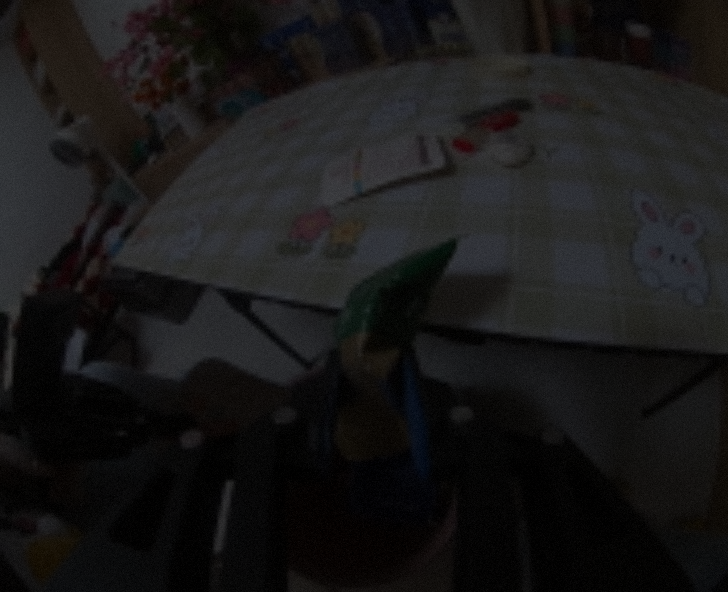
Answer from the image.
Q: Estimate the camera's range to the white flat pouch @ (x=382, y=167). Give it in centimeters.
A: 23.7 cm
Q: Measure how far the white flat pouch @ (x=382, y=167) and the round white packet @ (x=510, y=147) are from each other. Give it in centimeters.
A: 10.8 cm
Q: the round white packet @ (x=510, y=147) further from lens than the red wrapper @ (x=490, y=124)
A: no
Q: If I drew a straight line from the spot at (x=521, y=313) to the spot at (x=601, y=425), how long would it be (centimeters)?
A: 55.3 cm
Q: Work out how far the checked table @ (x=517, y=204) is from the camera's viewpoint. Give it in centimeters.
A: 18.4 cm
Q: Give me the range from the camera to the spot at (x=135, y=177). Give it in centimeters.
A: 129.1 cm
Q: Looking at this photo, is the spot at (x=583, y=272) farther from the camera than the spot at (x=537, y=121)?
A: no
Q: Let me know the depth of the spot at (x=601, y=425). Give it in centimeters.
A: 43.0 cm
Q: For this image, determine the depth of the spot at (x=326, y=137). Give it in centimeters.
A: 35.0 cm
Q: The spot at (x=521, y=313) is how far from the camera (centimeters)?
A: 14.4 cm
